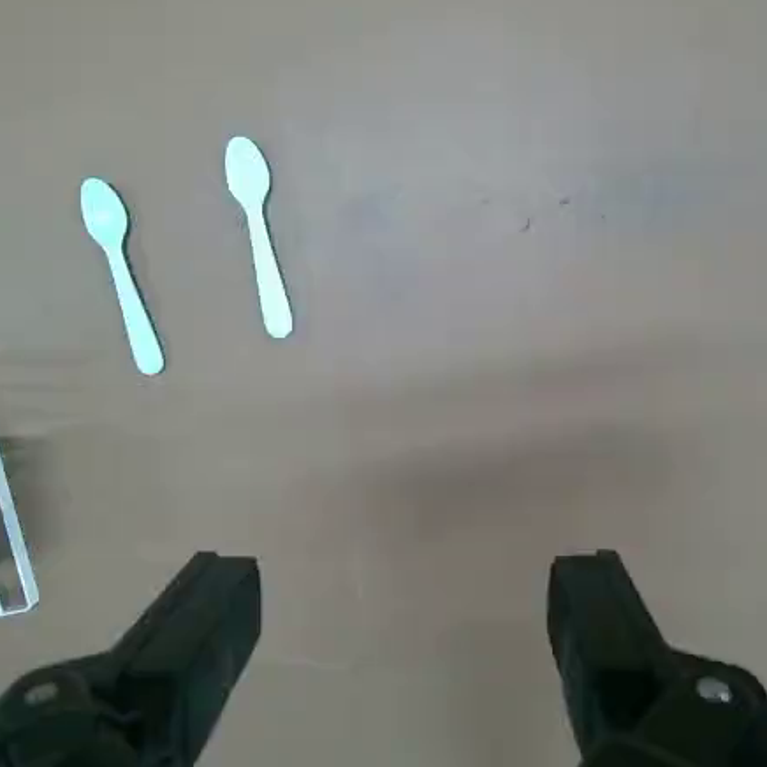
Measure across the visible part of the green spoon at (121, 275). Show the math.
Physical span ~ 16.1 cm
Edges: (94, 178), (150, 374)
Span in the image = sqrt((150 - 94)**2 + (374 - 178)**2) = 204 px
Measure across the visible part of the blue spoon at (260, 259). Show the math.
Physical span ~ 15.7 cm
Edges: (242, 138), (273, 336)
Span in the image = sqrt((273 - 242)**2 + (336 - 138)**2) = 200 px
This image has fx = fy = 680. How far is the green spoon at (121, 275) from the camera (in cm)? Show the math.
Distance from the camera = focal length * physical span / span in the image = 680 * 16.1 / 204 = 53.7 cm
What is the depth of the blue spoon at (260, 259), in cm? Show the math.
Distance from the camera = focal length * physical span / span in the image = 680 * 15.7 / 200 = 53.4 cm
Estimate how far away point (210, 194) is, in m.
0.536
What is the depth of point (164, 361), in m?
0.553
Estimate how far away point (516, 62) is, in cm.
52.1
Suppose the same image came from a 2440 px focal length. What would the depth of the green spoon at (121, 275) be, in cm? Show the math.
Distance from the camera = focal length * physical span / span in the image = 2440 * 16.1 / 204 = 192.6 cm
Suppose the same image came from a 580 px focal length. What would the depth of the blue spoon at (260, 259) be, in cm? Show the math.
Distance from the camera = focal length * physical span / span in the image = 580 * 15.7 / 200 = 45.5 cm
